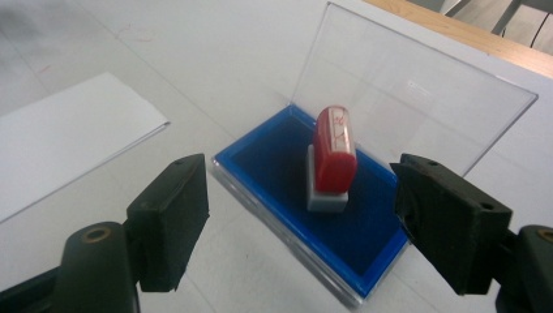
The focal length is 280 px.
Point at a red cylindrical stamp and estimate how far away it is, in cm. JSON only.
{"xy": [333, 140], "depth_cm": 15.1}
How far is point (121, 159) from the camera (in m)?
0.223
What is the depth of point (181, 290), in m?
0.168
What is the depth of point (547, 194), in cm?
21.7
